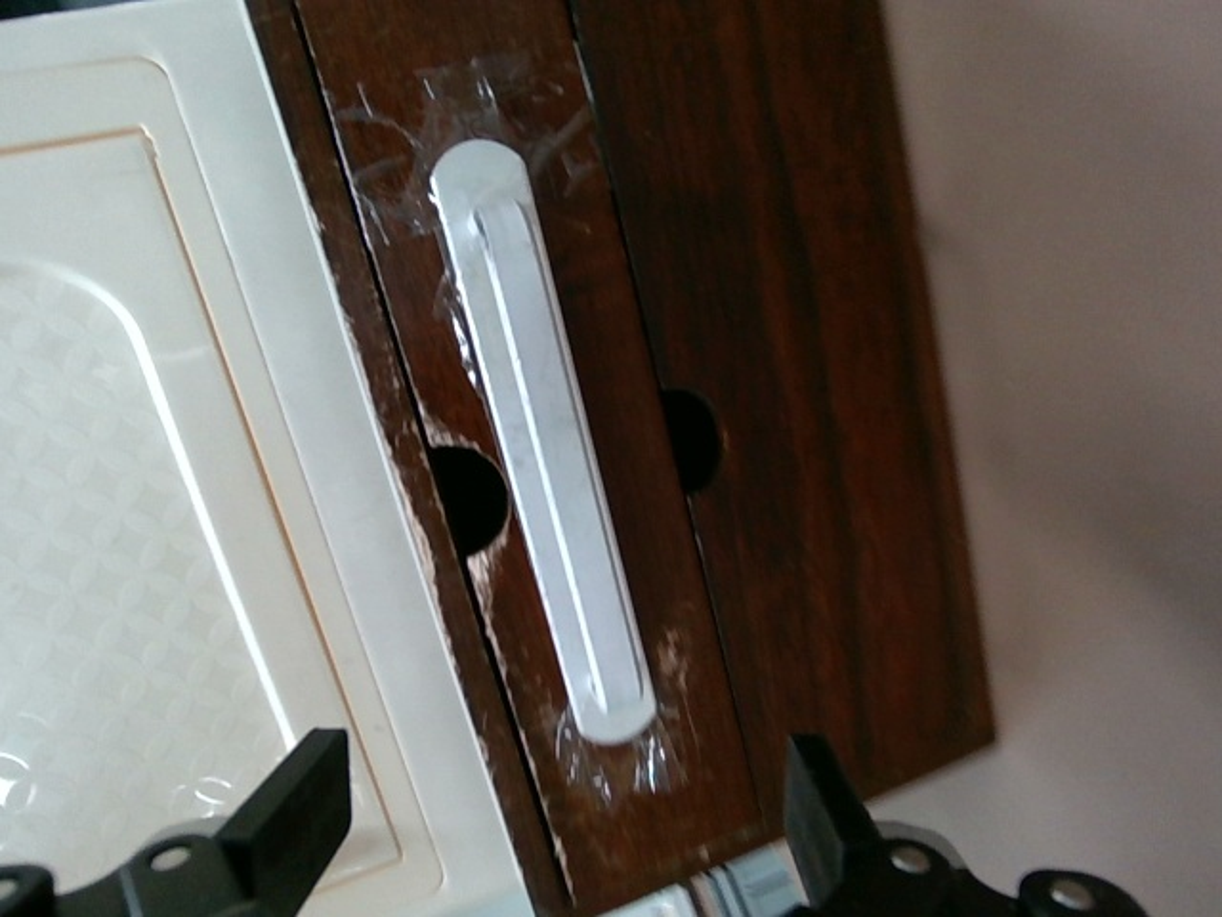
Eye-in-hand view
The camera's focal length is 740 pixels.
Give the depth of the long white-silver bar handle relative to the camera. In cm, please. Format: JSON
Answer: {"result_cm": 24.0}
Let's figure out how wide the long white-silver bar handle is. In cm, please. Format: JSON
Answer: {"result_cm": 2.9}
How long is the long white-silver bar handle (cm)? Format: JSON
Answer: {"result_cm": 21.4}
